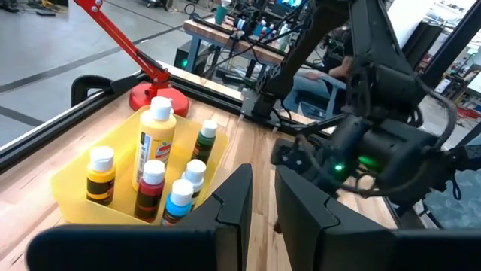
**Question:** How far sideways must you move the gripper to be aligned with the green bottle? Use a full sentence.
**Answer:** The TCP must translate sideways to align with the green bottle, by 78 mm to the left.

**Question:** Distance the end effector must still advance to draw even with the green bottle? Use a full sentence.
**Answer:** The green bottle lies ahead of the gripper tips, along the gripper axis, by 327 mm.

